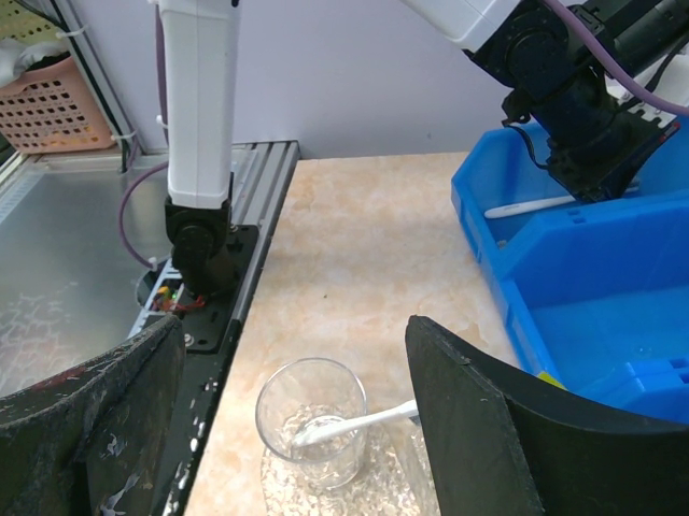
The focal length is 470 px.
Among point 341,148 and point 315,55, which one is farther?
point 341,148

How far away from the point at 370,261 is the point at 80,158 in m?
0.605

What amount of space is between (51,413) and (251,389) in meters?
0.411

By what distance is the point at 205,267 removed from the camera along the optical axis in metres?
0.496

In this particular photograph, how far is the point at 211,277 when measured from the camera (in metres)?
0.516

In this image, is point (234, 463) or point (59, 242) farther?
point (59, 242)

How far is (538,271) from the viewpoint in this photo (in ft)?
1.449

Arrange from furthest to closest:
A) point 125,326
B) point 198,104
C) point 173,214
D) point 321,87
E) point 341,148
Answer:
point 341,148 > point 321,87 > point 125,326 > point 173,214 > point 198,104

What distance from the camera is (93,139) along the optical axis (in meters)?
0.805

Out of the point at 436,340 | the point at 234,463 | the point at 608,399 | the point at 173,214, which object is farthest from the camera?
the point at 173,214

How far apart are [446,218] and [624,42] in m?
0.268

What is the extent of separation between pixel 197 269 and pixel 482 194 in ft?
1.116

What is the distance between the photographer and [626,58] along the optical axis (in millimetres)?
375

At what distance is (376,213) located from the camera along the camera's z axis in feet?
2.045

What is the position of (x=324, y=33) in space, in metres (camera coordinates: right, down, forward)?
(-0.029, -0.310, 0.642)

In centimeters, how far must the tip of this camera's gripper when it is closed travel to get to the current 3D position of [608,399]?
26.8

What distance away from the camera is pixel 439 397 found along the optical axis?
0.117 metres

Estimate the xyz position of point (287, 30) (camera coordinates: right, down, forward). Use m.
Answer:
(-0.080, -0.317, 0.643)

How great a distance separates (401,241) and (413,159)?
170 mm

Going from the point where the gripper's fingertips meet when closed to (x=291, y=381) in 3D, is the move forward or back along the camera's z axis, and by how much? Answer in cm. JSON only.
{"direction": "forward", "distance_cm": 22.6}

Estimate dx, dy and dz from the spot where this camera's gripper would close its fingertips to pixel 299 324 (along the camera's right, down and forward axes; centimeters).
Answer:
(-3.5, 5.1, 36.3)

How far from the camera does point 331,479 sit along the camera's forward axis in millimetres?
367

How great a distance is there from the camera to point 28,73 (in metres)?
0.702

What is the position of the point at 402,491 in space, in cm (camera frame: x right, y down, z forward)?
(4.6, 19.0, 38.0)

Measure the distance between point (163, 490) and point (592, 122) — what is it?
496mm

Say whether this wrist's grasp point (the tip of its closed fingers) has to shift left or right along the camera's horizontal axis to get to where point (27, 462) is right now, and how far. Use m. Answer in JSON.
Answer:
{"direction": "left", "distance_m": 0.028}
